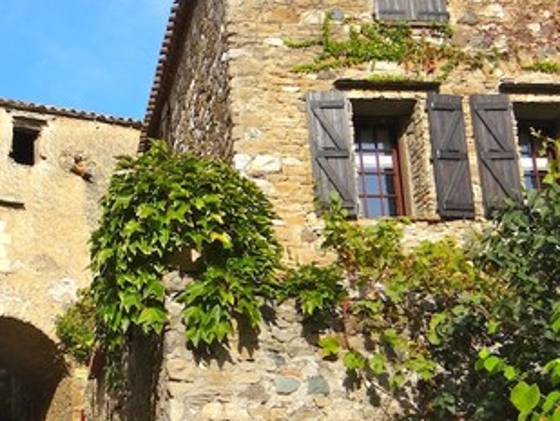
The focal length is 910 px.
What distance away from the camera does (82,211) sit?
19.4 m

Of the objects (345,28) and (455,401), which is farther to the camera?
(345,28)

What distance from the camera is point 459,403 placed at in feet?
23.4

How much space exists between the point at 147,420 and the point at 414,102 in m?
4.50

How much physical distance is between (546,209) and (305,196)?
2475 millimetres

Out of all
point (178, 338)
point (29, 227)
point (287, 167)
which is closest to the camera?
point (178, 338)

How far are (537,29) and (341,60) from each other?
7.62 ft

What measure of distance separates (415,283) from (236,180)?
5.48ft

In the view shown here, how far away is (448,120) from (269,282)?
3.64 metres

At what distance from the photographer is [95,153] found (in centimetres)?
1986

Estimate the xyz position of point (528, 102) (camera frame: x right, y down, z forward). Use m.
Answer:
(2.61, -1.13, 10.08)

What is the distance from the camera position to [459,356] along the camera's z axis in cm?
734

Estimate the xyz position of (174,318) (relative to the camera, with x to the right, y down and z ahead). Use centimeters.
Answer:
(-75, 78, 645)

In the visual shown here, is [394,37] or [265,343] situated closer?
[265,343]

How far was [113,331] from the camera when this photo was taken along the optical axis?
7071mm

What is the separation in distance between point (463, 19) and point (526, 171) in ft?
5.84

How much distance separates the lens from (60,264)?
1861cm

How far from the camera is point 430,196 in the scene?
9427 mm

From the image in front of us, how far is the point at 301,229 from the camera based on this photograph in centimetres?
879

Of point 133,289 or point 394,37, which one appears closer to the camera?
point 133,289

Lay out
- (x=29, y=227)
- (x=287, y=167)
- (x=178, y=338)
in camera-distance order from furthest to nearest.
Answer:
(x=29, y=227)
(x=287, y=167)
(x=178, y=338)

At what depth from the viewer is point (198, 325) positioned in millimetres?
6407

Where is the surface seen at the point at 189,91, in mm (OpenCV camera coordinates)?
(-1113, -1447, 11140)
